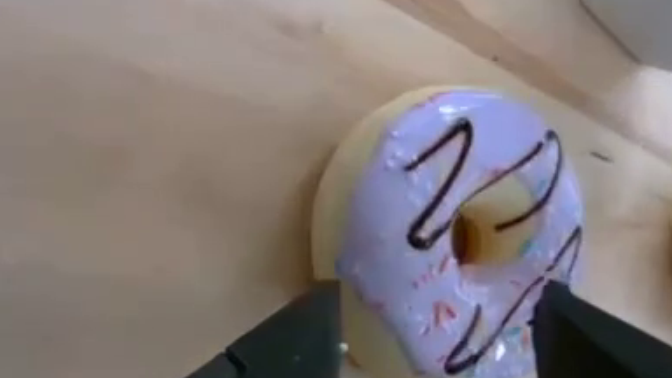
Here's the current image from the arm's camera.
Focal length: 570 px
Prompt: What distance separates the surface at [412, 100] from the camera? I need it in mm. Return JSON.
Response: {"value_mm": 136}

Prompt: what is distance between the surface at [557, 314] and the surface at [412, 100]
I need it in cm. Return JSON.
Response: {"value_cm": 6.7}

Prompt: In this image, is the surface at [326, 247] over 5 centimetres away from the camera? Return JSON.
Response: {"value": true}

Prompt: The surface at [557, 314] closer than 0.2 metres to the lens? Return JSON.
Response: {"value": true}

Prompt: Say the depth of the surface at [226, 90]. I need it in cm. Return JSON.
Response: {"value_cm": 12.9}

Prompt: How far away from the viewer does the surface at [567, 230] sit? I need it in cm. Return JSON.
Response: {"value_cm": 14.7}

